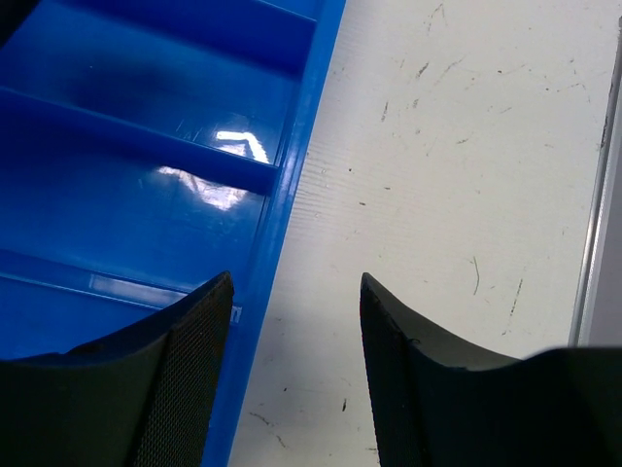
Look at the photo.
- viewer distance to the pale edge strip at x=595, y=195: 30.4 centimeters
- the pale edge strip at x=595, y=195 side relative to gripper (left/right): right
